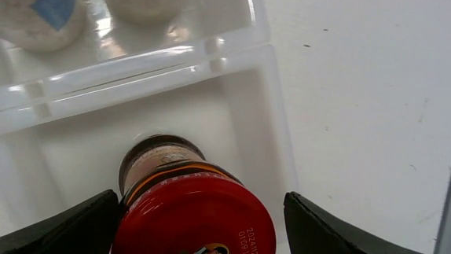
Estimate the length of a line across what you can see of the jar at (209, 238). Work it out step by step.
Physical span ≈ 6.2 cm
Edges: (120, 224), (275, 250)
Span in pixels = √((275 - 120)² + (250 - 224)²) = 157 px
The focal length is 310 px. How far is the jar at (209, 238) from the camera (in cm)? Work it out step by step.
Depth = focal length · physical span / span in pixels = 310 · 6.2 / 157 = 12.2 cm
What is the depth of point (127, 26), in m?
0.217
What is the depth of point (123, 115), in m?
0.228
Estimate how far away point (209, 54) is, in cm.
16.2
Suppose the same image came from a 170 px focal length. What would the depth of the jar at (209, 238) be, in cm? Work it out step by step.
Depth = focal length · physical span / span in pixels = 170 · 6.2 / 157 = 6.7 cm
